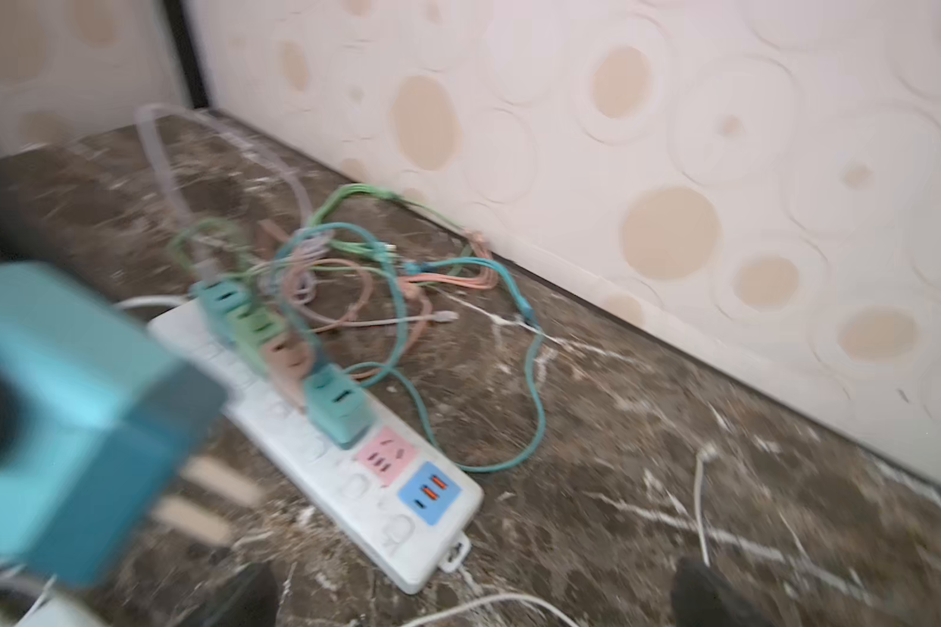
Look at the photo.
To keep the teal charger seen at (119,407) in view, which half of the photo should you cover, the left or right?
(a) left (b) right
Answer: b
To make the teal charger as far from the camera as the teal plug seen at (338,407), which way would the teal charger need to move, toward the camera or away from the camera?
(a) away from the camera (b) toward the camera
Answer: a
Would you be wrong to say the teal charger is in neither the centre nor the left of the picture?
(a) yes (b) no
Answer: a
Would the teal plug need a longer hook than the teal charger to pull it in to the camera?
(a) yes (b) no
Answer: a
